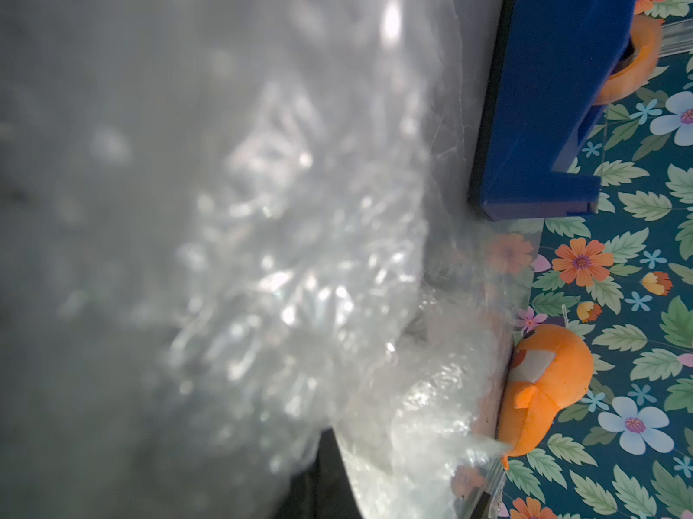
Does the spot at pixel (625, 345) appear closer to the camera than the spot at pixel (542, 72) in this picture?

no

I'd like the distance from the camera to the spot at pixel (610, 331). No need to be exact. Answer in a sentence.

The spot at pixel (610, 331) is at a depth of 0.57 m.

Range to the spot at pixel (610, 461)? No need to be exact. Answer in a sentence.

From the lens, the spot at pixel (610, 461) is about 0.56 m away.

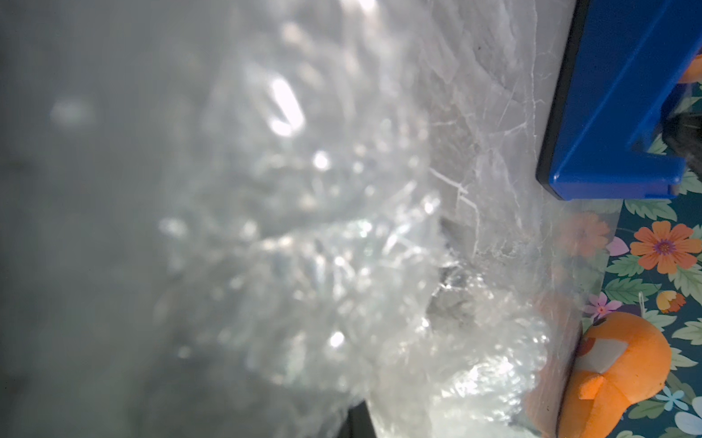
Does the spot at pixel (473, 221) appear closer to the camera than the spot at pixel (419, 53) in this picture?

no

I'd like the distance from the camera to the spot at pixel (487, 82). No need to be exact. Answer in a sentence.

The spot at pixel (487, 82) is at a depth of 0.14 m.

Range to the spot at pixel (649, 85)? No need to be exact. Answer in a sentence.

From the lens, the spot at pixel (649, 85) is about 0.17 m away.

